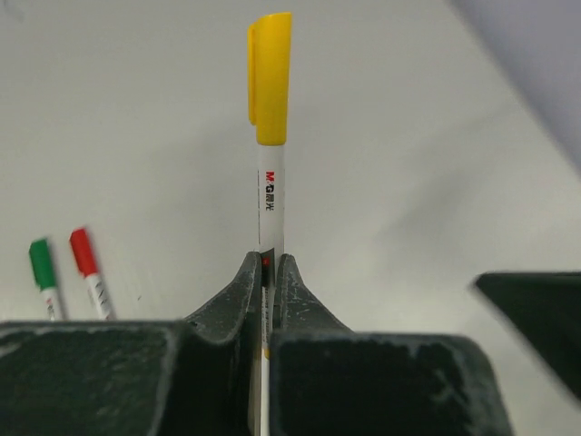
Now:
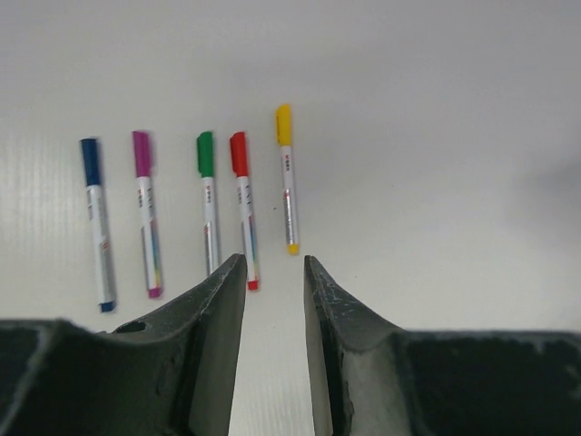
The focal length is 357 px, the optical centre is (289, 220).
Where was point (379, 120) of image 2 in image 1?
[236, 171]
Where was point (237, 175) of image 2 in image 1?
[84, 276]
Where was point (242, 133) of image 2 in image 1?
[82, 230]
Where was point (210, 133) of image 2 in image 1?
[43, 241]
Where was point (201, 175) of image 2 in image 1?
[41, 289]
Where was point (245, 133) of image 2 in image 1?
[86, 228]
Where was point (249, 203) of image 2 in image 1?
[103, 302]
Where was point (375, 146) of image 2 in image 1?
[238, 198]
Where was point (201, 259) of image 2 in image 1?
hidden
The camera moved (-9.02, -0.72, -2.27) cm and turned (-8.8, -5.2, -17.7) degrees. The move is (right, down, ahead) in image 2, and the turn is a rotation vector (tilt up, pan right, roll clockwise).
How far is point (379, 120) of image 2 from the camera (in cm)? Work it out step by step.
Match in image 1: (236, 171)
Lens distortion: small
Corrected for the turn = (236, 171) rotated by (8.8, 5.2, 17.7) degrees = (293, 105)
Shift in x = 293 − 379 = -86 px
Pixels from centre = 293 − 289 = 4 px
Depth = (focal length × move right − pixels from centre × move ahead) / shift = (357 × (-9.02) − 4 × (-2.27)) / (-86) = (-3220.14 − (-9.08)) / (-86) = -3211.06 / (-86) = 37.3 cm
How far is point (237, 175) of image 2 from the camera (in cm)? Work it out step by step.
Match in image 1: (84, 276)
Lens distortion: small
Corrected for the turn = (84, 276) rotated by (8.8, 5.2, 17.7) degrees = (126, 163)
Shift in x = 126 − 237 = -111 px
Pixels from centre = 126 − 289 = -163 px
Depth = (focal length × move right − pixels from centre × move ahead) / shift = (357 × (-9.02) − (-163) × (-2.27)) / (-111) = (-3220.14 − 370.01) / (-111) = -3590.15 / (-111) = 32.3 cm
